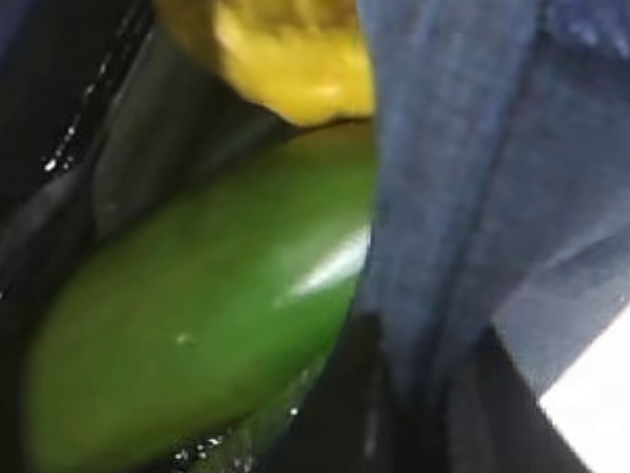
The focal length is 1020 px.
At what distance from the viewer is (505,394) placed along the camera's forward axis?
95 mm

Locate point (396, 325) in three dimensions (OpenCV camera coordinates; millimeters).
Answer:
(9, 10, 111)

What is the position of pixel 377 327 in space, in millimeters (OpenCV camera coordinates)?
(7, 10, 110)

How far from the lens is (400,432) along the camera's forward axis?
97mm

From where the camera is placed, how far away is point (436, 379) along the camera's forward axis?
101 mm

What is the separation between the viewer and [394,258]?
4.24 inches

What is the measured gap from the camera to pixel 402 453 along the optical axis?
97 millimetres

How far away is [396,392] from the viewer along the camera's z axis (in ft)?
0.327

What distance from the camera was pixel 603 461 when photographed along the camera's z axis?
0.272 metres

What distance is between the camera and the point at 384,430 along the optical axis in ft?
0.304

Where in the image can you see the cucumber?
(193, 304)
